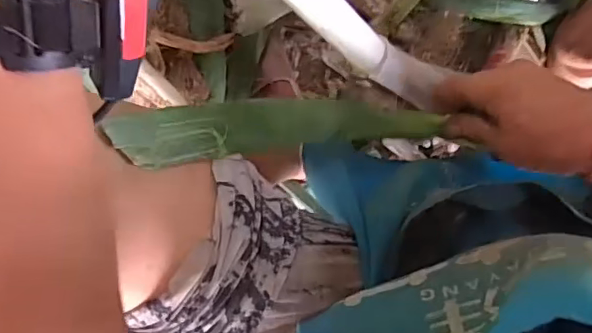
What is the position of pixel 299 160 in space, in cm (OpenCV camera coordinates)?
(0.4, -0.8, 63.5)

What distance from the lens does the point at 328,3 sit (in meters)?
0.33

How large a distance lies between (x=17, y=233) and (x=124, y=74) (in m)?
0.09

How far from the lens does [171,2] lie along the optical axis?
2.111ft

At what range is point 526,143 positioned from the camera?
1.180 ft

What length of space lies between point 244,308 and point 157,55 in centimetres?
37.3

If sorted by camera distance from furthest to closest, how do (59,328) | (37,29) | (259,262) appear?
(259,262), (59,328), (37,29)

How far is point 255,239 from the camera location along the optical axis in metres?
0.36

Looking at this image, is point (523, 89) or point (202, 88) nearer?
point (523, 89)

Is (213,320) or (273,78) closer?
(213,320)

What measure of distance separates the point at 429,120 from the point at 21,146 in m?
0.29

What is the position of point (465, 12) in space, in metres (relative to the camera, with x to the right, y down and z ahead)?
(0.221, -0.200, 0.702)

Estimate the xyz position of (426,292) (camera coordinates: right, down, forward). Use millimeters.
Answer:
(75, 72, 310)

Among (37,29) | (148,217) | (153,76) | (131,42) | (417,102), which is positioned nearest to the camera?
(37,29)

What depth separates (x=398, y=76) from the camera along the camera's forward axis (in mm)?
382

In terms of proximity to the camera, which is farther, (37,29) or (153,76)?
(153,76)

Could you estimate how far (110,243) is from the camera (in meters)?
0.28

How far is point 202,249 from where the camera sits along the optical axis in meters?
0.33

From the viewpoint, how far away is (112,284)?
28.3 centimetres

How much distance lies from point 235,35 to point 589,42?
0.42 metres

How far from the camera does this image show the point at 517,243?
12.39 inches

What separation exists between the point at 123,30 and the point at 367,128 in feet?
0.72

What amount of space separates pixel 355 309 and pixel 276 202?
103mm
